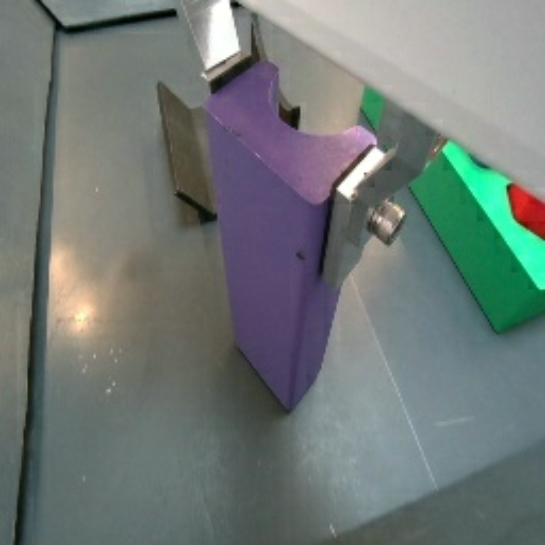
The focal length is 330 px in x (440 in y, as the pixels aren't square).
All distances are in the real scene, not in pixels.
Prompt: Kindly provide the distance between point column 164, row 390 and point column 403, row 143. Reply in plain English.
Response: Approximately 0.203 m.

Prompt: Kindly provide the distance between point column 35, row 416 and point column 301, row 116. Reply in plain English.
Response: Approximately 0.320 m.

Prompt: Kindly provide the distance between point column 207, row 164 and point column 252, row 196. Reply in plain English.
Response: Approximately 0.207 m.

Prompt: In this picture, how far from the camera is point column 164, row 390? Reply in plain English.
Response: It's roughly 0.236 m from the lens.

